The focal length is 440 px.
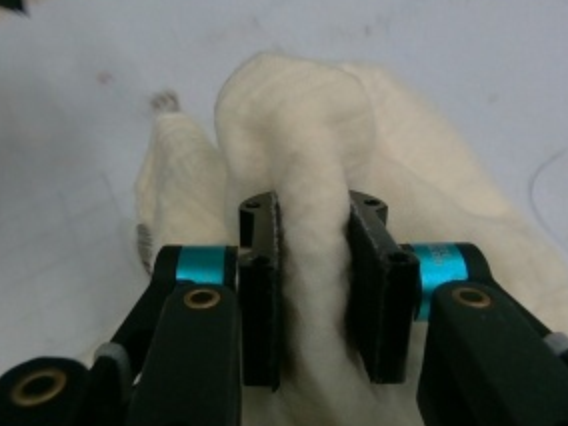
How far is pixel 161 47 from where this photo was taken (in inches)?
10.28

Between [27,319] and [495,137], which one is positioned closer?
[27,319]

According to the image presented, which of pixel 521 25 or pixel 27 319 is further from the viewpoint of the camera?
pixel 521 25

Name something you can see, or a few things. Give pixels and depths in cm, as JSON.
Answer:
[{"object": "cream cloth", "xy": [311, 145], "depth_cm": 10.7}]

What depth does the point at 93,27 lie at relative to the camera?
283 millimetres

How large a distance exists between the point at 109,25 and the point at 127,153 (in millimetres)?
118

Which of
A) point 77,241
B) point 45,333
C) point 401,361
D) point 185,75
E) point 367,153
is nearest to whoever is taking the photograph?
point 401,361

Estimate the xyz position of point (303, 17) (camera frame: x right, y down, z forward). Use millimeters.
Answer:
(11, -117, 260)

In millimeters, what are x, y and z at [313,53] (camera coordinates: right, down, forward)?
(16, -89, 241)

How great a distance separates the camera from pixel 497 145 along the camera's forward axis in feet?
0.640

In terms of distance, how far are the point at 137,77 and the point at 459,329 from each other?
23.8cm

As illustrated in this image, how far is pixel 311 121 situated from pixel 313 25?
0.545 feet

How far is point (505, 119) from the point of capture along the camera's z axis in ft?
0.663

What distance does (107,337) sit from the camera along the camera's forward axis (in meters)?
0.166

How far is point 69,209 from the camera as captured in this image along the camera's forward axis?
20.3cm

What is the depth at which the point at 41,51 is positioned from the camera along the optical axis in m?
0.276

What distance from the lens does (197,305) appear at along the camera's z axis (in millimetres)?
63

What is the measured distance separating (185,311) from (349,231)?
4.6 centimetres
